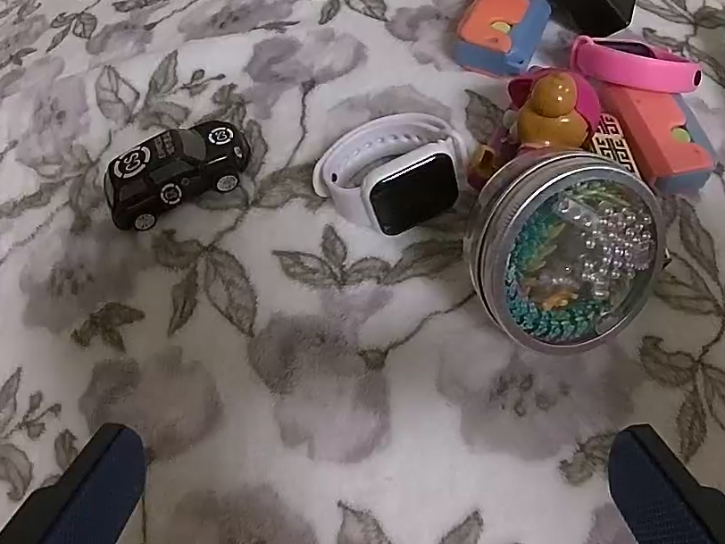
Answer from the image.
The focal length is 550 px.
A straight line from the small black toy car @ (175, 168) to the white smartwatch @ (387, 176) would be 9.6 centimeters long.
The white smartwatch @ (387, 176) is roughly 6.0 centimeters across.
